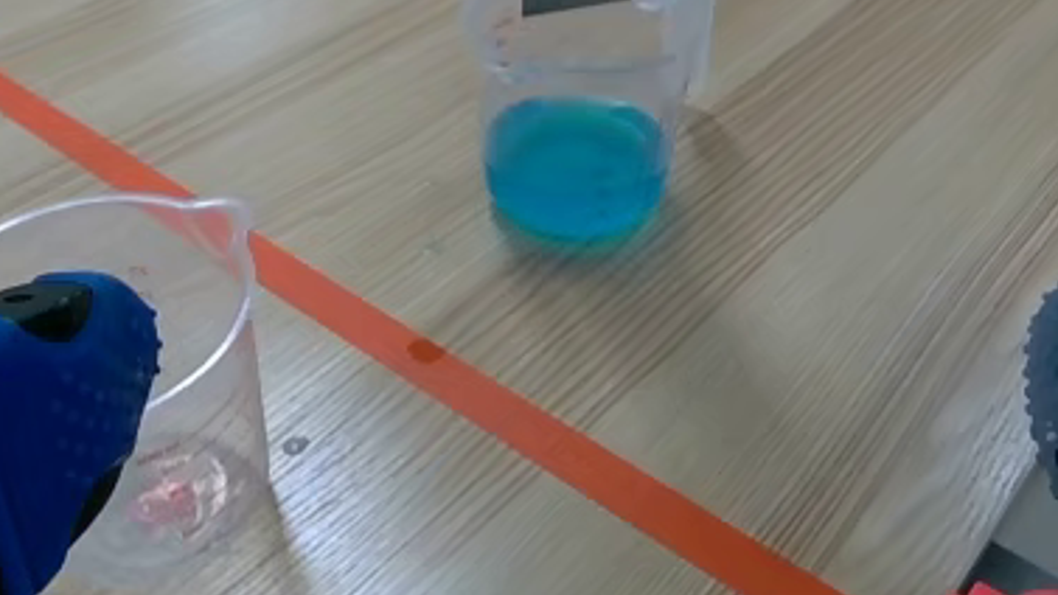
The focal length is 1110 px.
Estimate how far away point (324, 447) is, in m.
0.366
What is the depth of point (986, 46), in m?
0.574
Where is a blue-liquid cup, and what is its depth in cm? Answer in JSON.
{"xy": [587, 85], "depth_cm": 40.0}
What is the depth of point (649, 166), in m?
0.434
